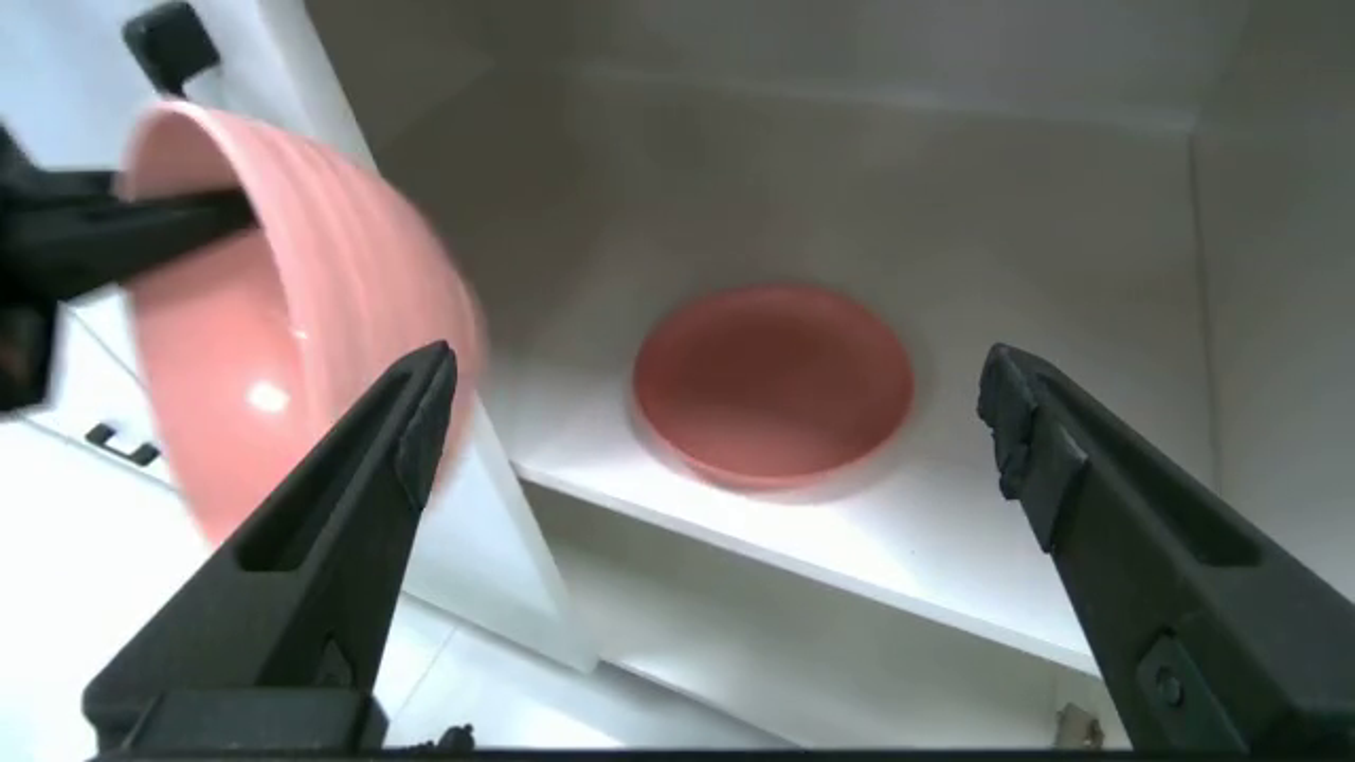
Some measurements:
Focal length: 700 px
Grasp planning: width of the pink bowl at pixel (773, 371) in mm? Reply in plain English.
Answer: roughly 156 mm
the depth at the pink bowl at pixel (773, 371) in mm? Reply in plain English.
Answer: Maybe 404 mm.
